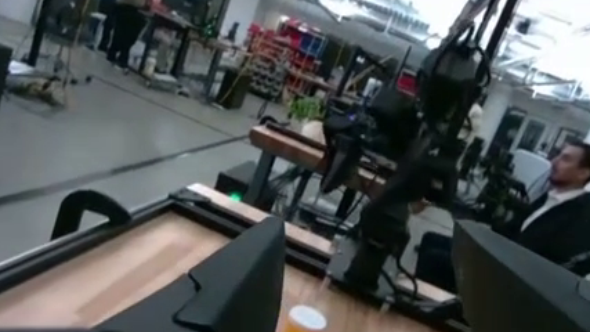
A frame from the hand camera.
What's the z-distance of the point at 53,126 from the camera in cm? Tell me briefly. Depth: 373 cm.
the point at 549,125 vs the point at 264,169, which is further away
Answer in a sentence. The point at 549,125 is further.
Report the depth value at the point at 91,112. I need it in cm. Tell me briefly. 442 cm, roughly.
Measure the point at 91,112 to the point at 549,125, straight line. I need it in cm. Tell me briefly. Close to 466 cm.
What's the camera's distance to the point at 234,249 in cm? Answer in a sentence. It's about 9 cm away.
